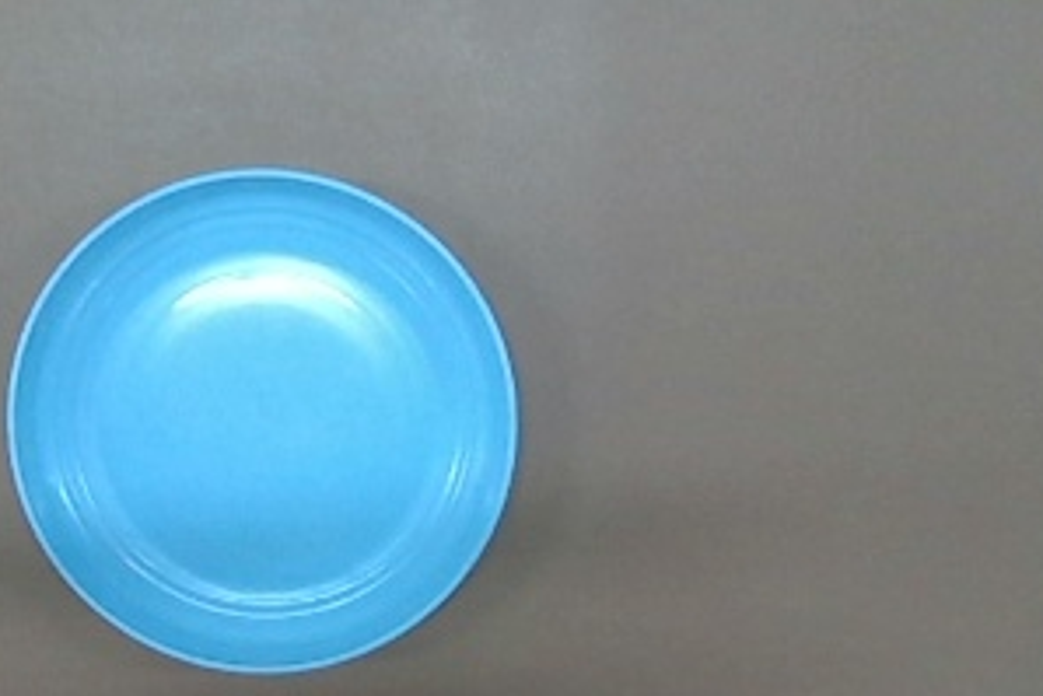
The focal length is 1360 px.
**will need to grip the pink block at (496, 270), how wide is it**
The camera can't see the pink block from here.

